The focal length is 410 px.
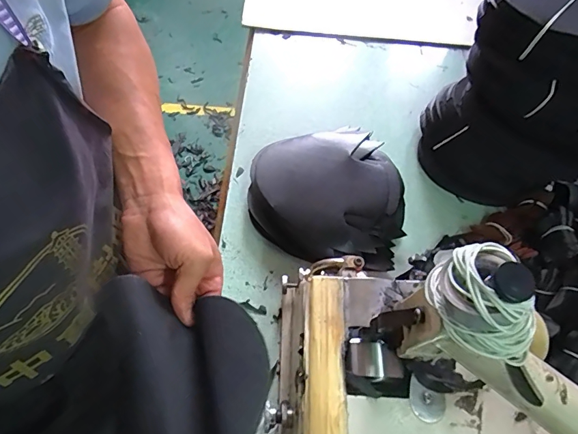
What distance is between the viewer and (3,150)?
221 millimetres

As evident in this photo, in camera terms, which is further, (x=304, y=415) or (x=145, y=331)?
(x=304, y=415)

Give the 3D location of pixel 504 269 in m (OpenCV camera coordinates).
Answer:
(0.125, 0.031, 0.243)

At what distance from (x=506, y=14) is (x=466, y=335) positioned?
39.2cm

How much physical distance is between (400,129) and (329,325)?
41.9 cm

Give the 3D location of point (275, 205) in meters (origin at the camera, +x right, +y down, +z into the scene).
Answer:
(-0.020, -0.016, 0.586)

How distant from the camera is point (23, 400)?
0.344 meters

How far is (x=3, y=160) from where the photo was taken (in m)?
0.223

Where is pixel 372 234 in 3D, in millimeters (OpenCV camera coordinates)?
(120, 25, 595)

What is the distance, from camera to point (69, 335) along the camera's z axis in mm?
318

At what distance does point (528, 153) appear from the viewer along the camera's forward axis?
1.879 ft

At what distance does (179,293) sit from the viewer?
0.336m

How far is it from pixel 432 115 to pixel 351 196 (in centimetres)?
19.7

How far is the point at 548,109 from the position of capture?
52.2 cm

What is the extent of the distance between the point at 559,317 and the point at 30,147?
614 millimetres

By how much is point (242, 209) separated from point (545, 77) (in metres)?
0.426

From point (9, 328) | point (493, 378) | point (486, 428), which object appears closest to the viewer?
point (9, 328)

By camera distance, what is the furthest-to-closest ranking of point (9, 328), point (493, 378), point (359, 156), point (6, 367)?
point (359, 156) → point (493, 378) → point (6, 367) → point (9, 328)

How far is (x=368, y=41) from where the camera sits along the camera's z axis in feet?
2.593

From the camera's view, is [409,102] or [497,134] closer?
[497,134]

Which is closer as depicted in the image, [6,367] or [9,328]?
[9,328]

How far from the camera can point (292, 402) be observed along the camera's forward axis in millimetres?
488

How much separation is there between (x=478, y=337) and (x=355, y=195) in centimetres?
35.1
